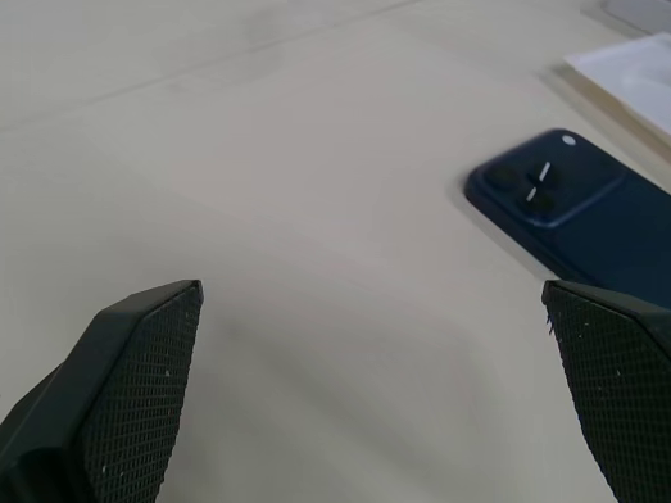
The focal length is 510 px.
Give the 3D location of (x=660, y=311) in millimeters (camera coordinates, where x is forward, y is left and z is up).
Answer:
(77, -49, -9)

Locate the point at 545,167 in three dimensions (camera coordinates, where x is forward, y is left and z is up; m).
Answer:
(0.224, -0.093, 0.037)

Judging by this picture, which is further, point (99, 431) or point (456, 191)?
point (456, 191)

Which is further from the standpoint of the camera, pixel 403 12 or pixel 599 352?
pixel 403 12

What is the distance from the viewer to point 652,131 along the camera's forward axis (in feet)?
0.858

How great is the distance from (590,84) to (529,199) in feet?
0.398

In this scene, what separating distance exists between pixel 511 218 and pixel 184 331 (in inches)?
6.05

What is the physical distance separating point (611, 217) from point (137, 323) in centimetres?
20.1

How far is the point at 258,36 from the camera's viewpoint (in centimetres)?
28.7

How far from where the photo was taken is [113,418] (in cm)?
6.2

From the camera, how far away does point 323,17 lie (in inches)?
12.07

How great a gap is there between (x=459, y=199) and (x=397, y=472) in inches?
5.01

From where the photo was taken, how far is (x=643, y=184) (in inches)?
8.91

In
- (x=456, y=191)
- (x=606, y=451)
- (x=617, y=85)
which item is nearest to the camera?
(x=606, y=451)

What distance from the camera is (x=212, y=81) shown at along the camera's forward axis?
25.7 cm

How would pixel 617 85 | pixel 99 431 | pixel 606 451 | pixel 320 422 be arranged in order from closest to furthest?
1. pixel 99 431
2. pixel 606 451
3. pixel 320 422
4. pixel 617 85

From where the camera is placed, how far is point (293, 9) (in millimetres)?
309

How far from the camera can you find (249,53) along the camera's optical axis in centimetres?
27.6

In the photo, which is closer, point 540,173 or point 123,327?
point 123,327

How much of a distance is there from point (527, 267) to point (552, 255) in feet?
0.033

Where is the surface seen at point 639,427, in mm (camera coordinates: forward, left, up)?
(72, -43, -25)

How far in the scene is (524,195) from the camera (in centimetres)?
21.2

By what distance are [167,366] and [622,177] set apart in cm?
22.0
